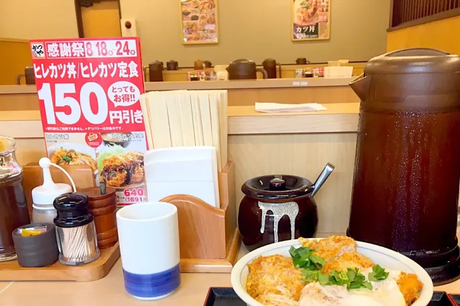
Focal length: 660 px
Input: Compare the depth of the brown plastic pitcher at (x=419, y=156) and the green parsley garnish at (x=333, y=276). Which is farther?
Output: The brown plastic pitcher.
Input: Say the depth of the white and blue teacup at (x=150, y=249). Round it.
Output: 69 cm.
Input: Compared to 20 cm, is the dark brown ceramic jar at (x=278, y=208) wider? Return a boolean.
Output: False
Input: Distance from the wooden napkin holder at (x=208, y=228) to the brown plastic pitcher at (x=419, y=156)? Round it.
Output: 25 cm.
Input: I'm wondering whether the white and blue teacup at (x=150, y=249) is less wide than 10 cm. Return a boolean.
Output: True
